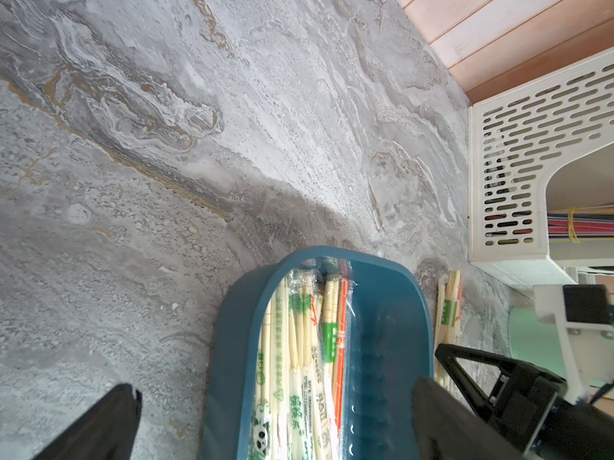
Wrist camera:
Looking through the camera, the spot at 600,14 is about 43.6 cm away.
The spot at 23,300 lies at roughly 11.8 cm from the camera.
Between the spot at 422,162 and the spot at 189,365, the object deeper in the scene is the spot at 422,162.
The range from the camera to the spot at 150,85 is 16.7 cm.
